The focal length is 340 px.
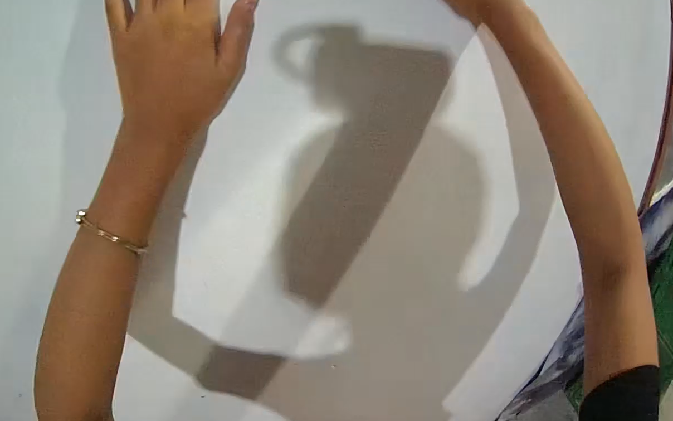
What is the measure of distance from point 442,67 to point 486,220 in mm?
205

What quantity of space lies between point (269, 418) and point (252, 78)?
1.840ft

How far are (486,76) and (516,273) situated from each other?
0.331 meters

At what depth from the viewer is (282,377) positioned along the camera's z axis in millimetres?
463

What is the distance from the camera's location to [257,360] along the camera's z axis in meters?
0.420

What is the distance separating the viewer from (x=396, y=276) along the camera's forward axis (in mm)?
400

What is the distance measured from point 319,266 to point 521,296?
418mm

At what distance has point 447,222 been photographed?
0.375 m

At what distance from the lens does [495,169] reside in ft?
1.160

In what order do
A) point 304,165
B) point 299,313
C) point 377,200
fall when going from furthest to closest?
point 299,313 > point 377,200 > point 304,165

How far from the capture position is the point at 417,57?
10.31 inches

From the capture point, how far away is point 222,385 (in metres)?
0.440

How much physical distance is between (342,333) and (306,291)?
10.8 cm

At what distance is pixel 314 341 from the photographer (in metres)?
0.432

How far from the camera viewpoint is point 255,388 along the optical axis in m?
0.463

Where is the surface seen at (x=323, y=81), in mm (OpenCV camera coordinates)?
(-9, -100, 252)

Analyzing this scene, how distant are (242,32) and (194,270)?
22.5 cm

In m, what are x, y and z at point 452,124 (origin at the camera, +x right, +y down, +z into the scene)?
(0.113, -0.080, 0.306)

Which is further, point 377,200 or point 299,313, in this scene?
point 299,313

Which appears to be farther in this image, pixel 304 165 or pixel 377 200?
pixel 377 200

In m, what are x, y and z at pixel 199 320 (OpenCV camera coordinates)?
(-0.150, 0.127, 0.348)

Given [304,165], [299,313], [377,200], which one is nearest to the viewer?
[304,165]
